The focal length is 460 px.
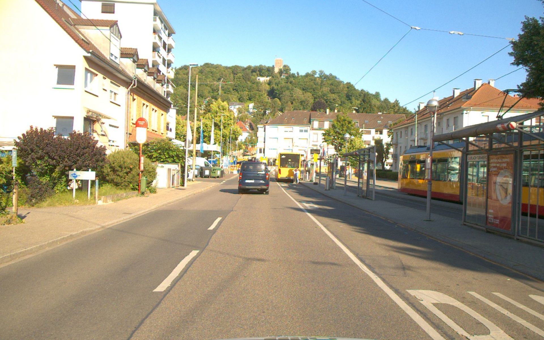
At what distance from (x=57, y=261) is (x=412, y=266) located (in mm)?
6013

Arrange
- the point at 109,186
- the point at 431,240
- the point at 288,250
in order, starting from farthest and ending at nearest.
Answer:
the point at 109,186 > the point at 431,240 > the point at 288,250

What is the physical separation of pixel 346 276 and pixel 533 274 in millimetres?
3144

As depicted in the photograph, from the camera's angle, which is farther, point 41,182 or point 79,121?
point 79,121

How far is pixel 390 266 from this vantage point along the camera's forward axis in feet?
25.1

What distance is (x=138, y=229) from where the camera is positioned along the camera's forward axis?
1178cm

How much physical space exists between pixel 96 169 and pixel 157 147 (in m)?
13.8

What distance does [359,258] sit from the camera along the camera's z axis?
820 cm

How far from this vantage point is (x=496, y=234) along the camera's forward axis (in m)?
11.2

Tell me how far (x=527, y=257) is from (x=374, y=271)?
330 centimetres

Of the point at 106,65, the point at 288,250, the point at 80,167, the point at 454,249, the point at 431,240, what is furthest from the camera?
the point at 106,65

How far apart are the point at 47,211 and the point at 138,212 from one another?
314cm

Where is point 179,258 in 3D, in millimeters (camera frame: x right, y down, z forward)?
(-1689, 1508, 7948)

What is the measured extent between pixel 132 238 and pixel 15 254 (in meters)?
2.75

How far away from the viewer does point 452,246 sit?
10054 millimetres

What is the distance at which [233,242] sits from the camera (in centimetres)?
979

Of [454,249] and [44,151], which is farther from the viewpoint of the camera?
[44,151]

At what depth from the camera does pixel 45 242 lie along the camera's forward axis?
912cm

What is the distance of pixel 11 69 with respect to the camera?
25.8 metres

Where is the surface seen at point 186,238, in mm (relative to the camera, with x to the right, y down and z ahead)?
(-2014, 1537, 10280)

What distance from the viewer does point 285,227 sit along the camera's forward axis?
1235 centimetres

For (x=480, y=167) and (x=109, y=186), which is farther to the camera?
(x=109, y=186)

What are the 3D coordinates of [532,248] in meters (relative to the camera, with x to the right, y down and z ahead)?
(5.18, 1.58, 9.26)
